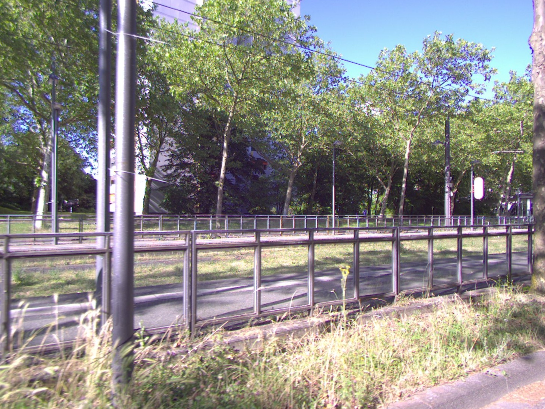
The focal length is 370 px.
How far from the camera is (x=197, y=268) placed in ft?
28.2

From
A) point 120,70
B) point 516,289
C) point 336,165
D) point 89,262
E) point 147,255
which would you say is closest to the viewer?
point 120,70

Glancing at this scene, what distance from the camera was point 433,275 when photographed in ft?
20.7

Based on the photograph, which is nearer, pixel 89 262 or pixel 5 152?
pixel 89 262

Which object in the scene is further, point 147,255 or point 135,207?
point 135,207

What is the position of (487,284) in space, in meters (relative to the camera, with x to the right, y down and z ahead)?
(3.32, 1.19, 5.93)

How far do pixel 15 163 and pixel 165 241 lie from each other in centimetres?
3927

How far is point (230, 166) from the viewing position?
4132cm

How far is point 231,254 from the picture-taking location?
10303 millimetres

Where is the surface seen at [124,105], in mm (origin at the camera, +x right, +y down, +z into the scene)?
(-916, -589, 2212)

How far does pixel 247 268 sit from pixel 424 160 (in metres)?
39.6

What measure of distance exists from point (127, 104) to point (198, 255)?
9.09 meters

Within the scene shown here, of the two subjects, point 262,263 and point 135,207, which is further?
point 135,207

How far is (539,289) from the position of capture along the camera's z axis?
224 inches

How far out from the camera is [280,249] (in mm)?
12403

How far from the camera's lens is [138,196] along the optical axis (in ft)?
159

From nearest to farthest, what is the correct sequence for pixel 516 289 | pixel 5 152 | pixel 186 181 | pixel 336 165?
pixel 516 289 → pixel 5 152 → pixel 186 181 → pixel 336 165

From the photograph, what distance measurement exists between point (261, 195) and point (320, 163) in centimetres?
1399

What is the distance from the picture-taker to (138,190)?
4849cm

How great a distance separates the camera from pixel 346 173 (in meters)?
51.7

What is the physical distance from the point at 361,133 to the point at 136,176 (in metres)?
30.1

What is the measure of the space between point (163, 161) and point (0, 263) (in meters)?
39.7

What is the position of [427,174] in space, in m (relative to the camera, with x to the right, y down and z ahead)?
(20.21, -3.76, 49.79)
